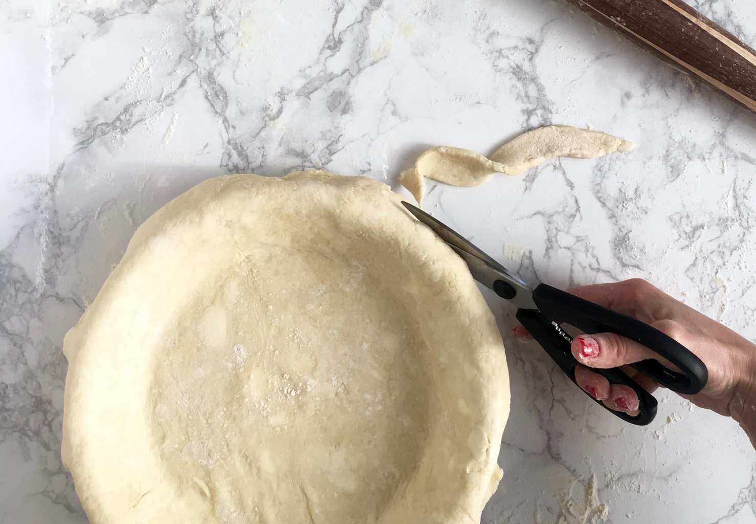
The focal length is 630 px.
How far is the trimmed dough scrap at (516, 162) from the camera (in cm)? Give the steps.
Opposite edges: (400, 185), (605, 132)
Actual size ≈ 15.2 cm
Size in the image = √((605 − 400)² + (185 − 132)²) = 212 px
Depth = focal length × actual size ÷ size in the image = 630 × 15.2 ÷ 212 = 45.2 cm
